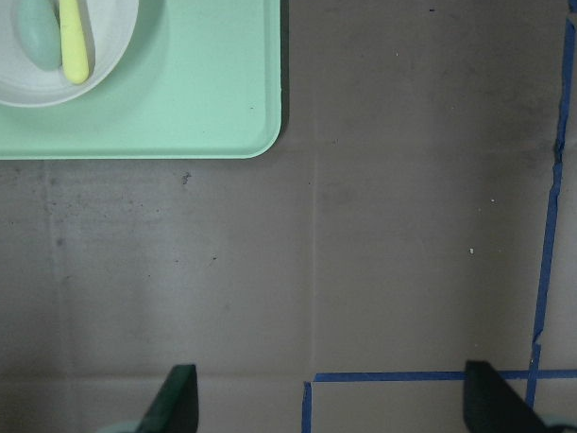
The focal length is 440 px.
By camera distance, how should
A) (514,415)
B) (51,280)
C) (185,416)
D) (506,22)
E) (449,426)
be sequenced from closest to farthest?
(514,415), (185,416), (506,22), (51,280), (449,426)

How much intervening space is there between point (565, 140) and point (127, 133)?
410 mm

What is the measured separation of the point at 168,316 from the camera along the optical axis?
1.455 ft

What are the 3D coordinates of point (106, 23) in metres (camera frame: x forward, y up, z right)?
(0.389, 0.171, -0.161)

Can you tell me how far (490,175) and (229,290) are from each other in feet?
0.91

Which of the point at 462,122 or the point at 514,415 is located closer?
the point at 514,415

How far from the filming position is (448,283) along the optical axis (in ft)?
1.43

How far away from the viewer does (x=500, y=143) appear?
1.346 ft

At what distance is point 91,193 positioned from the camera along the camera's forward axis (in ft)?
1.38

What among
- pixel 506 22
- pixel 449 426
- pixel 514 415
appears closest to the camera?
pixel 514 415

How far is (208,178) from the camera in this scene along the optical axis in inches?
16.42

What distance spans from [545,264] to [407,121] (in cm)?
20.1

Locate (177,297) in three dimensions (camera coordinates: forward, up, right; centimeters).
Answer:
(44.0, -8.0, -11.1)

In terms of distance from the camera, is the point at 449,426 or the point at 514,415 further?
the point at 449,426

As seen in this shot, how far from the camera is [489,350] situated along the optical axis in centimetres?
45.0

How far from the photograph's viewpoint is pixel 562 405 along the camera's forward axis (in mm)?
462

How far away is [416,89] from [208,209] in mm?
225

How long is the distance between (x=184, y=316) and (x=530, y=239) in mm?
351

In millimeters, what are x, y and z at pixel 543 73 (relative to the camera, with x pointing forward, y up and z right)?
(398, 132, 234)

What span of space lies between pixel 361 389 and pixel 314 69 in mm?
324

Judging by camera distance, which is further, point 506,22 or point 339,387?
point 339,387

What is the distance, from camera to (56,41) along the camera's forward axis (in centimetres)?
39.0

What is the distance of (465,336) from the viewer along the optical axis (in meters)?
0.45
